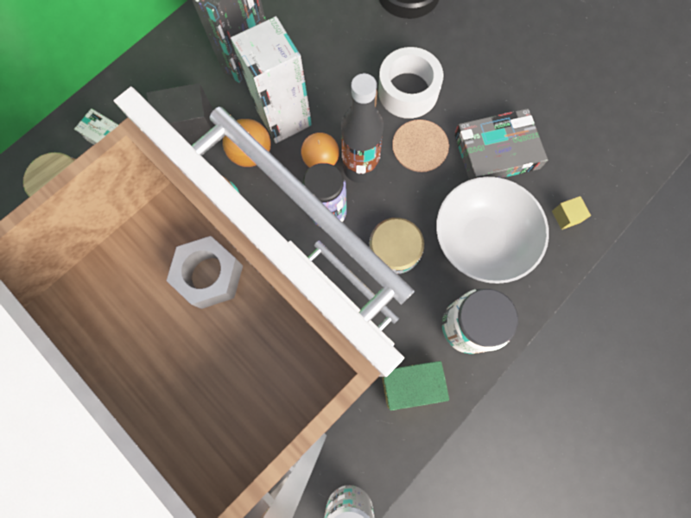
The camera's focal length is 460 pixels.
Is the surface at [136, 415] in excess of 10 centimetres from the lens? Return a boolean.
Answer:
True
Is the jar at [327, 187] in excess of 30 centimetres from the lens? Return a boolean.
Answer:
True
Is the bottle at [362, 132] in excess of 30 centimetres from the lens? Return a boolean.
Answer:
True
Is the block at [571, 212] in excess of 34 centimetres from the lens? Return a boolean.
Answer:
True
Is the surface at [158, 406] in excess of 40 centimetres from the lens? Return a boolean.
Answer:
False
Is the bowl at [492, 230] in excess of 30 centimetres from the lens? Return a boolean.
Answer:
True
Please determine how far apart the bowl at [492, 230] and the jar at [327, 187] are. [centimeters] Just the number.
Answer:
29.2
